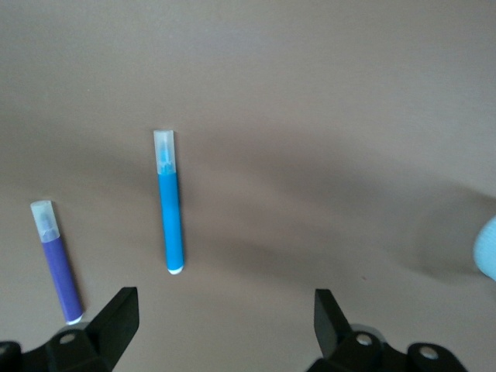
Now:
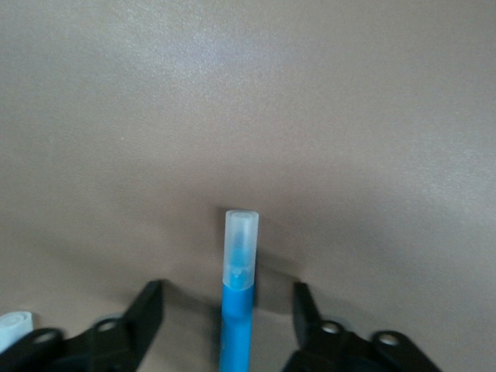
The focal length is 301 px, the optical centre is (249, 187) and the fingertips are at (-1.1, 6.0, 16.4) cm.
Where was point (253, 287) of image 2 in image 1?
[175, 174]
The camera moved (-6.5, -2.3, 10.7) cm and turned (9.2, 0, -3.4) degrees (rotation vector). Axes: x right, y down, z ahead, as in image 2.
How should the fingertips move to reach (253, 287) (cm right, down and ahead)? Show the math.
Same point in image 1: (175, 174)
Lens distortion: small
With the camera's turn undone = (175, 174) rotated by (-9.2, 0, 3.4) degrees = (174, 218)
Parallax in x = 174 - 253 = -79 px
Pixels from centre = 174 - 249 = -75 px
Depth = (focal length * move right - pixels from centre * move ahead) / parallax = (301 * (-6.5) - (-75) * 10.7) / (-79) = (-1956.5 - (-802.5)) / (-79) = -1154 / (-79) = 14.6 cm
Right of the camera = (x - centre x) * depth / focal length = (253 - 249) * 14.6 / 301 = 0.2 cm
Down from the camera = (y - centre y) * depth / focal length = (287 - 187) * 14.6 / 301 = 4.9 cm
Offset = (right, down, depth) - fingertips = (0.2, 4.9, 14.6) - (-1.1, 6.0, 16.4) = (1.3, -1.1, -1.8) cm
If I closed now, would that point be between the fingertips? maybe
